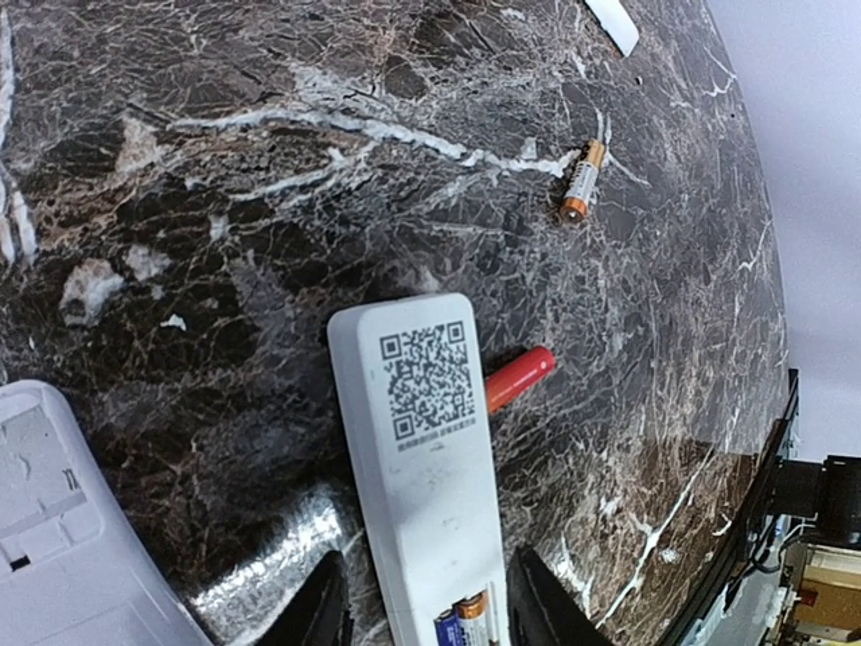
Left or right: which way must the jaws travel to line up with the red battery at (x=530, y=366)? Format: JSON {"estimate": "right"}
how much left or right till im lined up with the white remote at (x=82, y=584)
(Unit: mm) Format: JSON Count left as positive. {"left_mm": 72}
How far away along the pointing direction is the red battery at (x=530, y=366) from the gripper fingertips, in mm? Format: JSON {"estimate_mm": 71}
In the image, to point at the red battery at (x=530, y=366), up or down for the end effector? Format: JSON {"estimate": "up"}
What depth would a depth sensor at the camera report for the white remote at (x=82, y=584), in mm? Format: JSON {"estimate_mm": 68}
